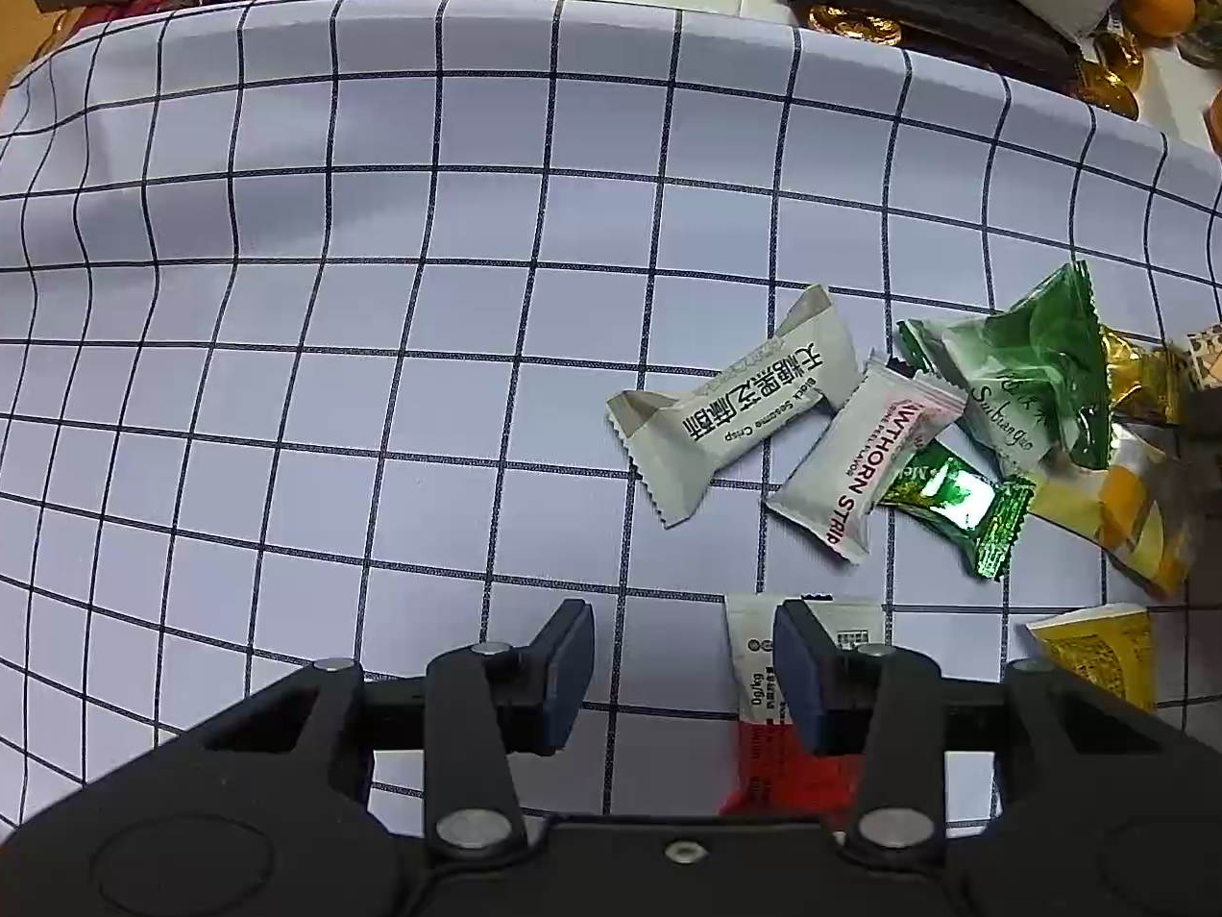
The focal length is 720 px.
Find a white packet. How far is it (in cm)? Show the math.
Pixel: (678, 441)
Edge pixels: (634, 466), (851, 344)
Size in pixels = √((851 − 634)² + (466 − 344)²) = 249 px
Physical size ≈ 7.7 cm
Distance from the camera = focal length × physical size / size in pixels = 720 × 7.7 / 249 = 22.3 cm
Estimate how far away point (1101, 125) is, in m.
0.23
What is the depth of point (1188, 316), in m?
0.25
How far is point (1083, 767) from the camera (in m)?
0.06
